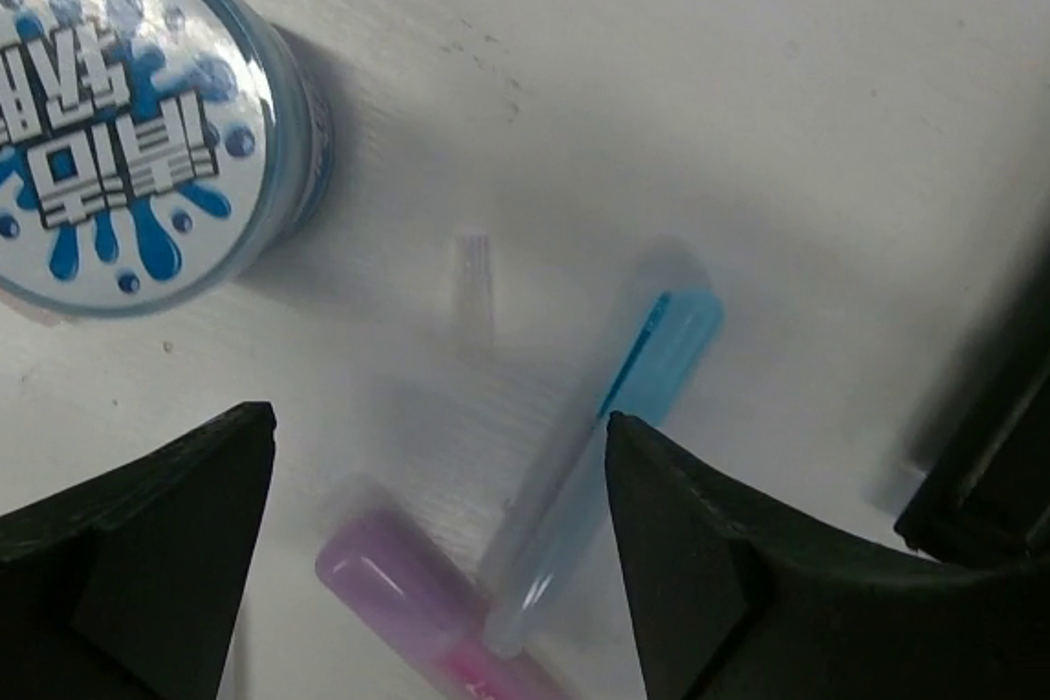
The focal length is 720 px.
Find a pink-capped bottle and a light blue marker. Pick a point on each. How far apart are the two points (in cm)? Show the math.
Pink-capped bottle: at (380, 563), depth ~ 20.1 cm
Light blue marker: at (686, 319), depth ~ 18.7 cm
Offset across the image ~ 10.5 cm
Depth offset = 20.1 - 18.7 = 1.4 cm
Distance = sqrt(offset across the image**2 + depth offset**2) = sqrt(10.5**2 + 1.4**2) = 10.6 cm
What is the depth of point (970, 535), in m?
0.183
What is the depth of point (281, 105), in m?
0.122
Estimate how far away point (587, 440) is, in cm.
20.7
